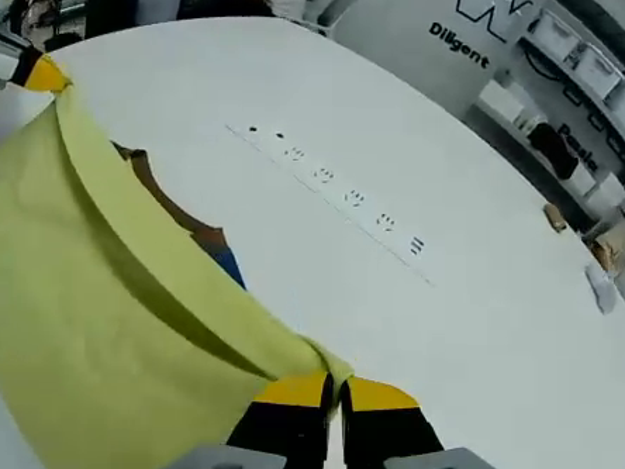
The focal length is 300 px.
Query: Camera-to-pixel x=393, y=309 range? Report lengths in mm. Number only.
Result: 305
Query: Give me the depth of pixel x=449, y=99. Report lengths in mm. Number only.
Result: 2053
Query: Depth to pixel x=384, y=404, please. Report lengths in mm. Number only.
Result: 82
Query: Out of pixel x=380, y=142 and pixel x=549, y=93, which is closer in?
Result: pixel x=380, y=142
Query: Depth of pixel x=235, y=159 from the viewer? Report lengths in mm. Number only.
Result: 400
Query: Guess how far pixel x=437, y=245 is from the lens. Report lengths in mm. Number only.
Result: 396
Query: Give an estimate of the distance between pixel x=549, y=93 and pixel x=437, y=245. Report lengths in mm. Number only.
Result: 2290
